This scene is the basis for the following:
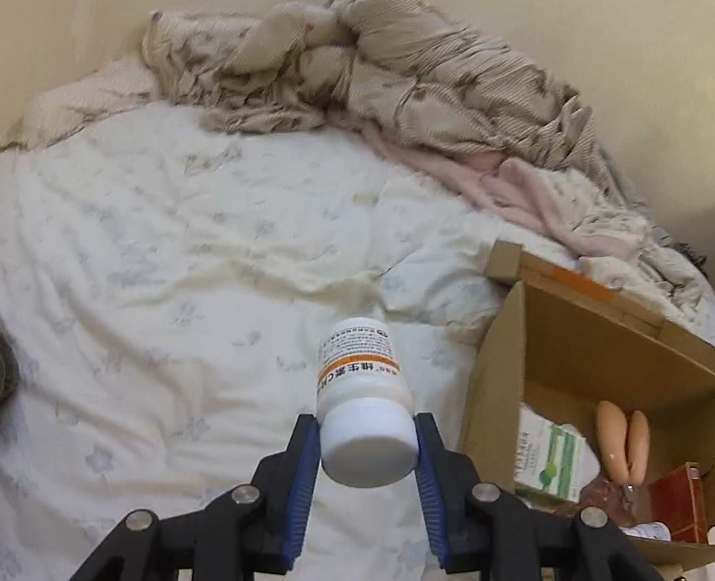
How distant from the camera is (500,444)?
179mm

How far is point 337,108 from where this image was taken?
86.6cm

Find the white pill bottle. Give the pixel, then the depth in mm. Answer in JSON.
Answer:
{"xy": [361, 380], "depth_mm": 114}

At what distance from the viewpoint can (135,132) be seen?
0.689 metres

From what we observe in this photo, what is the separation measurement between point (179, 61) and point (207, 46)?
97mm

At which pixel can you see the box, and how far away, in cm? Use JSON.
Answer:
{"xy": [494, 386], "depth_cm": 23.2}

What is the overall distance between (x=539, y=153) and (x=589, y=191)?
4.94 inches

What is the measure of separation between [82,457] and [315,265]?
289 mm

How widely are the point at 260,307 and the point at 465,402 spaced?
0.205 m

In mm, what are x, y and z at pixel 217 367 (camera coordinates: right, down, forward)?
(-114, 61, 276)

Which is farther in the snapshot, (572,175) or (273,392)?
(572,175)

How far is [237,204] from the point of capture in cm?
47.6

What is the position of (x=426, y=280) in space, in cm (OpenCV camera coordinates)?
(7.4, -1.1, 38.8)

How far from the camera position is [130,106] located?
2.772 feet

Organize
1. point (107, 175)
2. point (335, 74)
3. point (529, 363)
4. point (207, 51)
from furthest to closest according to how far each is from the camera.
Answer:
point (207, 51) > point (335, 74) > point (107, 175) > point (529, 363)

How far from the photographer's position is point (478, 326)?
1.117 ft

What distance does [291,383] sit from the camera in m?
0.281

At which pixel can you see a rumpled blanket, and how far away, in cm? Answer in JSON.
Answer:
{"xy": [393, 67], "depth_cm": 72.1}

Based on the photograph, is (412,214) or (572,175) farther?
(572,175)

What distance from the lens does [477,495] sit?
0.229 feet

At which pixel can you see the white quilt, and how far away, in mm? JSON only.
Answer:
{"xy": [157, 291], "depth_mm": 328}
